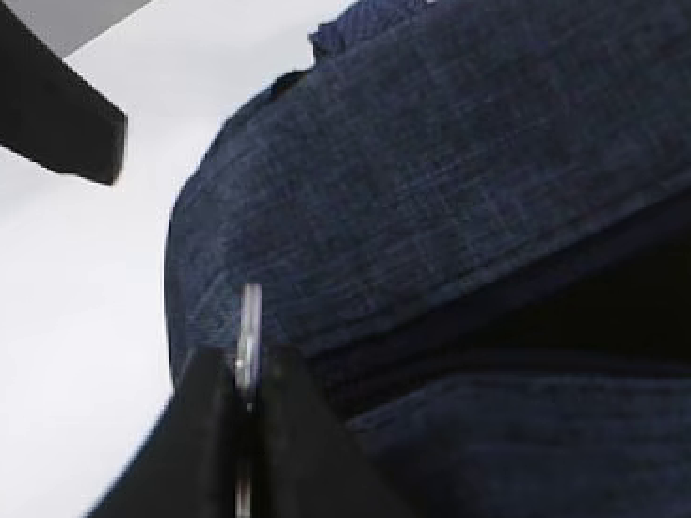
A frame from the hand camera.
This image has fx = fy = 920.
The spot at pixel 641,66 lies at roughly 0.15 meters from the camera.
Behind the spot at pixel 418,198, at a greater camera distance, sits the spot at pixel 51,515, by 0.26 meters.
Between the spot at pixel 403,345 and the spot at pixel 140,155, the one more in the foreground is the spot at pixel 403,345.
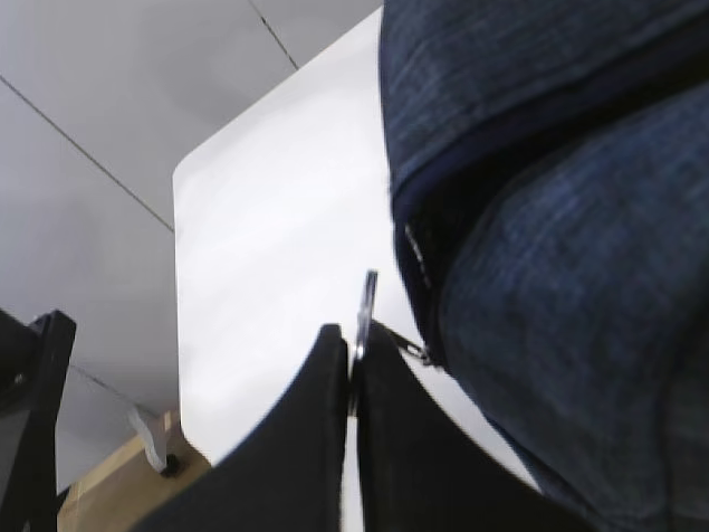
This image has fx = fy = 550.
The spot at pixel 328,360 lies at roughly 0.10 meters from the camera.
Between the spot at pixel 297,452 and the spot at pixel 17,322, the one more in the foreground is the spot at pixel 297,452.
